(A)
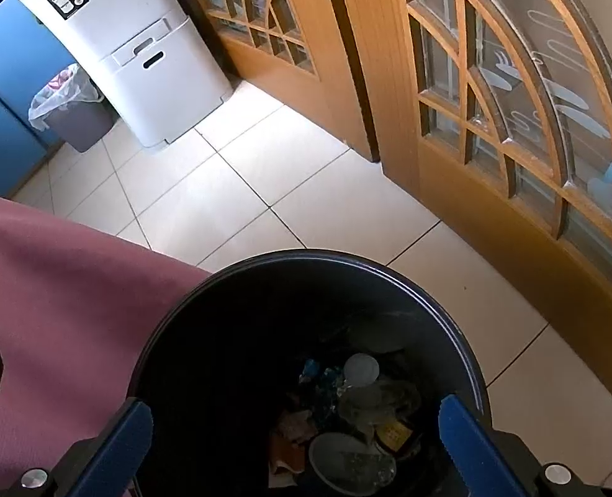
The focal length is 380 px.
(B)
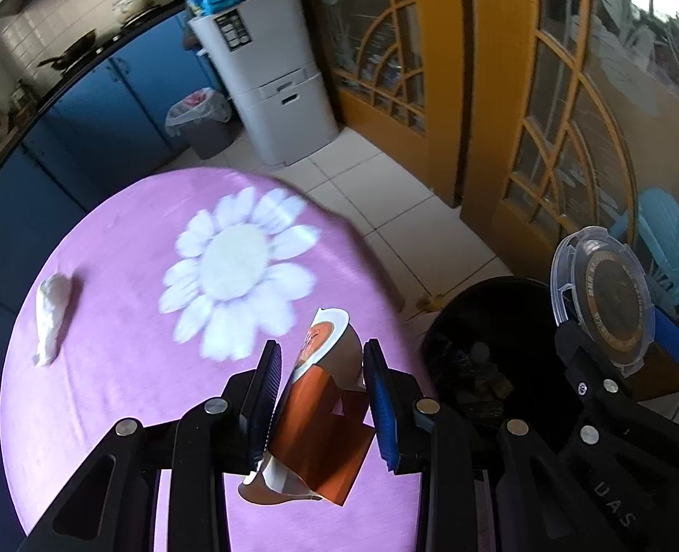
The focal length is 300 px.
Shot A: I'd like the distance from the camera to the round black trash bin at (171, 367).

Seen from the camera, the round black trash bin at (171, 367) lies at a depth of 24.7 cm.

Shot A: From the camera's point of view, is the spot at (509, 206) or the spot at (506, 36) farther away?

From the camera's viewpoint, the farther of the spot at (506, 36) and the spot at (509, 206) is the spot at (509, 206).

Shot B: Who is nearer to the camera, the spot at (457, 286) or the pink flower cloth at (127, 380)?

When the spot at (457, 286) and the pink flower cloth at (127, 380) are compared by distance to the camera, the closer is the pink flower cloth at (127, 380).

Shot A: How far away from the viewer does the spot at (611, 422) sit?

Looking through the camera, the spot at (611, 422) is about 44.9 cm away.

